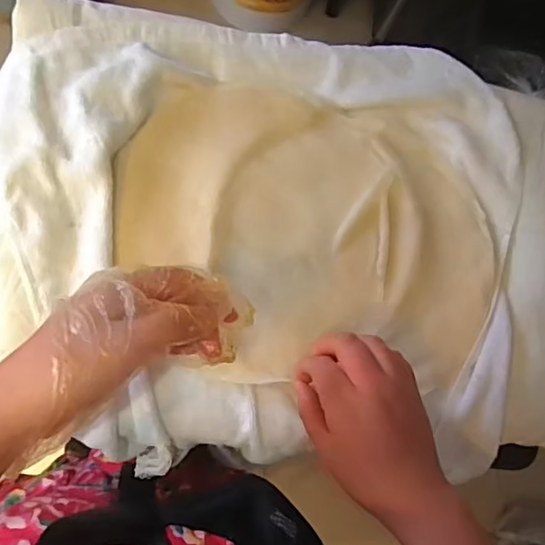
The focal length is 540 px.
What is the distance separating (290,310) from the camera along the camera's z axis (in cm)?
44.2

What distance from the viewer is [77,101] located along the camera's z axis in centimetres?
42.7

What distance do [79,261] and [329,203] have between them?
210 millimetres

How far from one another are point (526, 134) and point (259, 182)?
0.262 metres

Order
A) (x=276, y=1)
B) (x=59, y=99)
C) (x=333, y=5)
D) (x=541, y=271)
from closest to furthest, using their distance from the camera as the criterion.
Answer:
1. (x=59, y=99)
2. (x=541, y=271)
3. (x=276, y=1)
4. (x=333, y=5)

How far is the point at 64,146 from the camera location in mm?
420

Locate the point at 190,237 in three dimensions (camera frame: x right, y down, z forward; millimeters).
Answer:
(-66, -28, 435)

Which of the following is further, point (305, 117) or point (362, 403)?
point (305, 117)

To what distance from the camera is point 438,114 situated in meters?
0.505

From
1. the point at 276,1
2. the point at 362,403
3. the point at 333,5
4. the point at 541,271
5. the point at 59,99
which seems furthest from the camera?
the point at 333,5

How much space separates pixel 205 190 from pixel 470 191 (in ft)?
0.799

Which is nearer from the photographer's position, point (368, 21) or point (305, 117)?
point (305, 117)

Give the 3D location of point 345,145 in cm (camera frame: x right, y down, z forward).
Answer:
(6.5, -11.4, 48.5)

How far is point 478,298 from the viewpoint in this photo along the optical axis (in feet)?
1.529

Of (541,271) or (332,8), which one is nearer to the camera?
(541,271)

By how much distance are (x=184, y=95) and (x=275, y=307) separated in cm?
19.5

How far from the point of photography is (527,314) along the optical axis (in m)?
0.469

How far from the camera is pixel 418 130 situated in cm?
50.2

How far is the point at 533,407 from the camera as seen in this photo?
45.7 centimetres

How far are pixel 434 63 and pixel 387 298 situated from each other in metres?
0.237

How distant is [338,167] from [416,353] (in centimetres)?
17.4

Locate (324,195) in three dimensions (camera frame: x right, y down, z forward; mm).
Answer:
(45, -66, 468)

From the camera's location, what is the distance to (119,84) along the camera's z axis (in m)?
0.438
